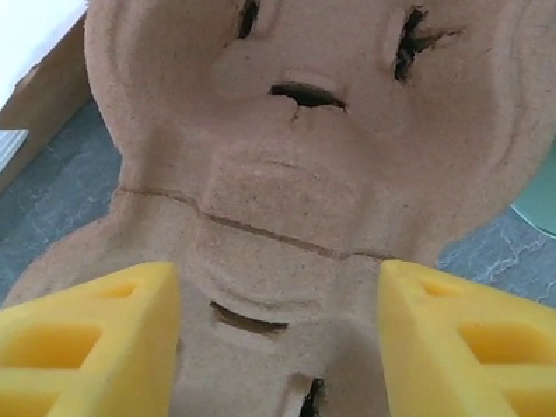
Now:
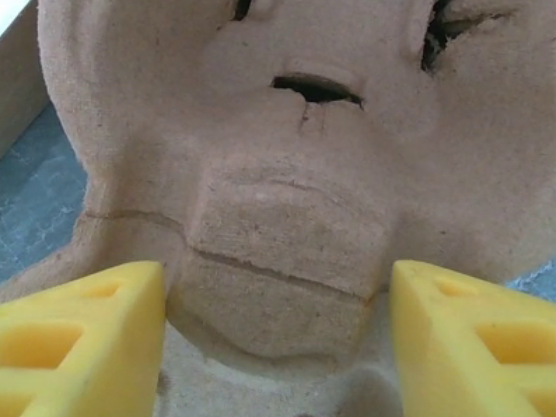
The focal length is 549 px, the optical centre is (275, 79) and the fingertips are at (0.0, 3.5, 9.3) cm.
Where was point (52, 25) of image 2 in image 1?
[96, 40]
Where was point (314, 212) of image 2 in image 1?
[300, 185]
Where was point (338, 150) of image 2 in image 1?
[321, 139]
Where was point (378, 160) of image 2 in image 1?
[355, 150]
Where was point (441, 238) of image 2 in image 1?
[404, 210]
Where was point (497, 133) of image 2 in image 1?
[452, 128]
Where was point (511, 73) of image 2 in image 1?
[460, 78]
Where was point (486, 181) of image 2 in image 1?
[442, 165]
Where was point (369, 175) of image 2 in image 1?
[345, 159]
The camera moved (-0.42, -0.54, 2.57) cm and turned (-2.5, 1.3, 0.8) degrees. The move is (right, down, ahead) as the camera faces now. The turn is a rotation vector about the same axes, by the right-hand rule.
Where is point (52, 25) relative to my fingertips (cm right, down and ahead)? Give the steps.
Match in image 1: (96, 40)
Lens distortion: small
With the camera's turn undone = (96, 40) rotated by (2.5, -1.3, -0.8) degrees = (81, 18)
Parallax in x = 81 - 52 = 29 px
Pixels from centre = 81 - 275 = -194 px
Depth = (focal length * move right - pixels from centre * move ahead) / parallax = (549 * (-0.42) - (-194) * 2.57) / 29 = (-230.58 - (-498.58)) / 29 = 268 / 29 = 9.2 cm
Right of the camera = (x - centre x) * depth / focal length = (52 - 275) * 9.2 / 549 = -3.7 cm
Down from the camera = (y - centre y) * depth / focal length = (25 - 79) * 9.2 / 549 = -0.9 cm
Offset = (right, down, depth) - fingertips = (-3.7, -0.9, 9.2) - (0.0, 3.5, 9.3) = (-3.7, -4.4, -0.1) cm
Would the fingertips close on that exact spot? no
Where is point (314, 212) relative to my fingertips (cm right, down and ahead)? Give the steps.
Match in image 1: (300, 185)
Lens distortion: small
With the camera's turn undone = (300, 185) rotated by (2.5, -1.3, -0.8) degrees = (289, 160)
Parallax in y = 160 - 212 = -52 px
Pixels from centre = 160 - 79 = 81 px
Depth = (focal length * move down - pixels from centre * move ahead) / parallax = (549 * (-0.54) - 81 * 2.57) / (-52) = (-296.46 - 208.17) / (-52) = -504.63 / (-52) = 9.7 cm
Right of the camera = (x - centre x) * depth / focal length = (314 - 275) * 9.7 / 549 = 0.7 cm
Down from the camera = (y - centre y) * depth / focal length = (212 - 79) * 9.7 / 549 = 2.3 cm
Offset = (right, down, depth) - fingertips = (0.7, 2.3, 9.7) - (0.0, 3.5, 9.3) = (0.7, -1.2, 0.4) cm
Would the fingertips close on that exact spot? maybe
